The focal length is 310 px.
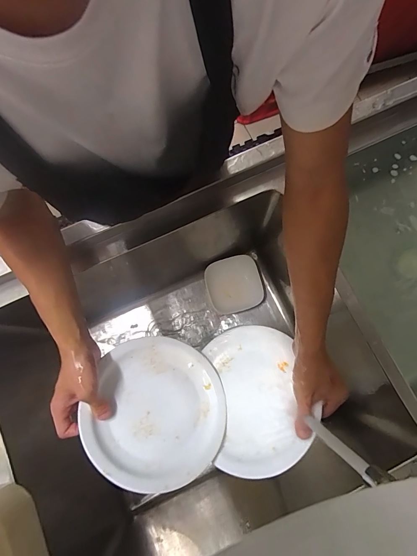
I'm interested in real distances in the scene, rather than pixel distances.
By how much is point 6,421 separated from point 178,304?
0.487 metres

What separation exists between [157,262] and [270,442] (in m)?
0.590

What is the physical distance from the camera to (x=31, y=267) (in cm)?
43.1

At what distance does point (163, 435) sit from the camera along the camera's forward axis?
485mm

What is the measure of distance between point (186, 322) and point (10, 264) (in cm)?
53.2

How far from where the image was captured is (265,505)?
0.759 m

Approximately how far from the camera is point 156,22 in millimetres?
178

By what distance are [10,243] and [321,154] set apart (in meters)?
0.399

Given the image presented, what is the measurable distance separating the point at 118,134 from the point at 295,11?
0.476 feet

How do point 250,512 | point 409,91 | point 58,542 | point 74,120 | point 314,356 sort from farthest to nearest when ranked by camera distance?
point 250,512 > point 409,91 > point 58,542 > point 314,356 > point 74,120

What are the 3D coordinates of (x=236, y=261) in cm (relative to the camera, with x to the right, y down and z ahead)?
(7.9, -4.5, 86.2)

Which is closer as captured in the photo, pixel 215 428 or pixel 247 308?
pixel 215 428

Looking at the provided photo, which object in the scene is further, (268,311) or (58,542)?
(268,311)

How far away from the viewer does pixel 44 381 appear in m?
0.632

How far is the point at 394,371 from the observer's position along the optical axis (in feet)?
1.726

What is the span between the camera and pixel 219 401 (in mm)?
534

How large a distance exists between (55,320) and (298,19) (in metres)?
0.434

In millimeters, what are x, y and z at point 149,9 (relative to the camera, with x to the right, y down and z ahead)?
(-32, -147, 170)

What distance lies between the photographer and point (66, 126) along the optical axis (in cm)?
22.2

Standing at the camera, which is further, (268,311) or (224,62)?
(268,311)

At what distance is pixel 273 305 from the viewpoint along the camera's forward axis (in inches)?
34.98

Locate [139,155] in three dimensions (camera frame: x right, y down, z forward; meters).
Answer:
(-0.063, -0.111, 0.283)

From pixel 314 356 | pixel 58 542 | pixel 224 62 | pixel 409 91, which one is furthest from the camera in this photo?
pixel 409 91
